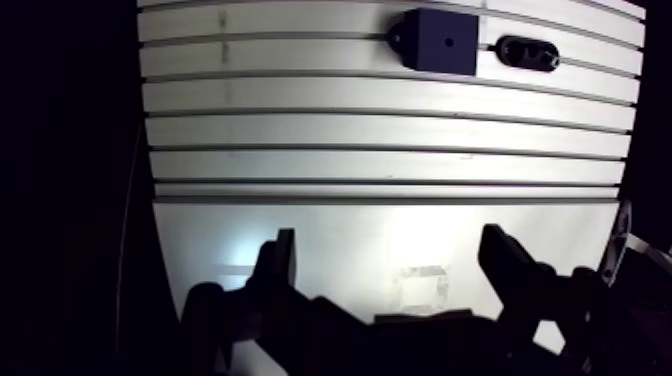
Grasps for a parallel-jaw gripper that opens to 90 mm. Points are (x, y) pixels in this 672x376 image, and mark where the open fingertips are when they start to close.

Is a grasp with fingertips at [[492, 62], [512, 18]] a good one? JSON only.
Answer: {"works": false, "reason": "slips"}

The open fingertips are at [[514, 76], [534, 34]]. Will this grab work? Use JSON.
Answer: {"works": true}

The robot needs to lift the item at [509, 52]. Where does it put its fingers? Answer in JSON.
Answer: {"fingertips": [[528, 75], [531, 34]]}

